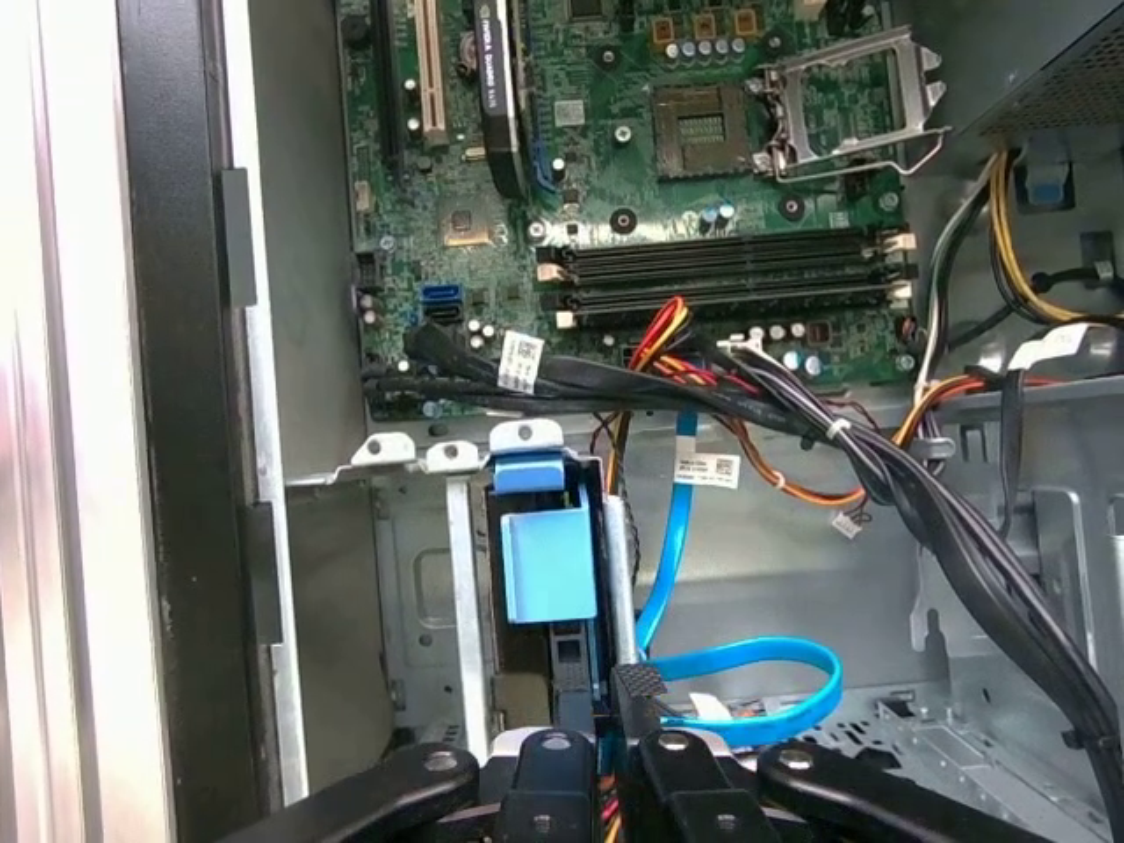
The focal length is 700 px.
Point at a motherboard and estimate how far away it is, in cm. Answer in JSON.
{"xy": [703, 158], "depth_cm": 30.7}
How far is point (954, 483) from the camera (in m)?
0.274
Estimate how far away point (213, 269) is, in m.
0.152
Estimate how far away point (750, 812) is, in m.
0.089
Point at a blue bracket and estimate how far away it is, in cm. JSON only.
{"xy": [548, 562], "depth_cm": 16.7}
